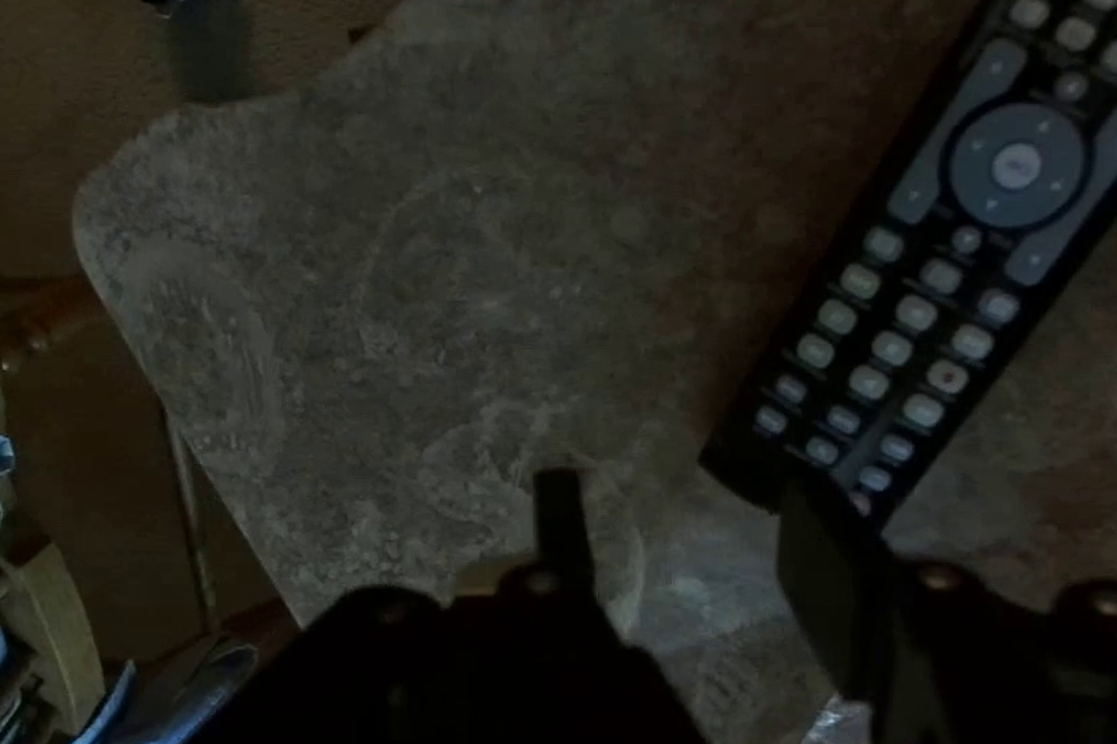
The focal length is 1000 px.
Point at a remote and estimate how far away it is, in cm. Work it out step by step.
Location: (957, 264)
Endpoints: (917, 108), (1098, 244)
Size in pixels = √((1098 - 917)² + (244 - 108)²) = 226 px
True size ≈ 4.7 cm
Distance from the camera = focal length · true size / size in pixels = 1000 · 4.7 / 226 = 20.8 cm
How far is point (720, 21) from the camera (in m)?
0.238
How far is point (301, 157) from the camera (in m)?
0.280
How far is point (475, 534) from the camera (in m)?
0.309
